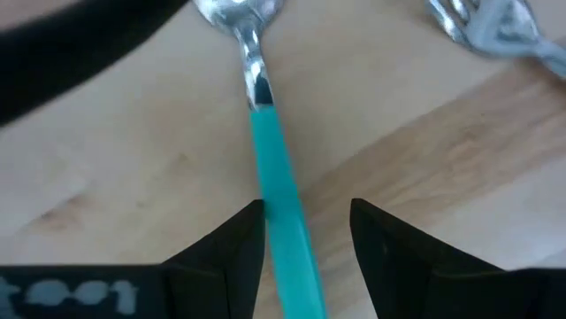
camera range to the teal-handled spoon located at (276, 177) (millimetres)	113
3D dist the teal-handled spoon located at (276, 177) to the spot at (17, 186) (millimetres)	109
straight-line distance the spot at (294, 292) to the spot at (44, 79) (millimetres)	130
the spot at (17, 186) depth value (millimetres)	119
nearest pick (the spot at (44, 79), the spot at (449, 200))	spot at (44, 79)
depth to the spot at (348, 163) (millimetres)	125
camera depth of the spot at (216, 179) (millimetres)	123
